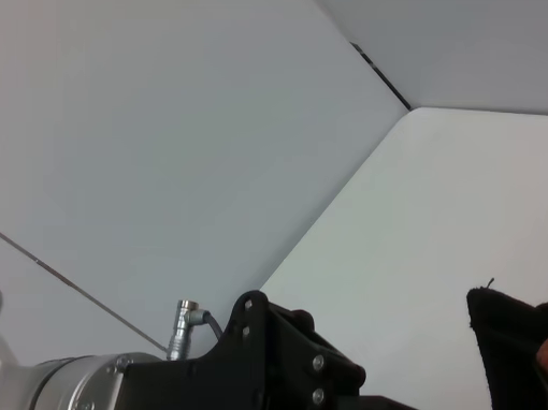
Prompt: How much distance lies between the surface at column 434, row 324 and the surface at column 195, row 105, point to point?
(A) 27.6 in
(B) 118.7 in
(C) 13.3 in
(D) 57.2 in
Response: C

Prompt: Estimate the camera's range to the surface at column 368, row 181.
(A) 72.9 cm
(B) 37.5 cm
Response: A

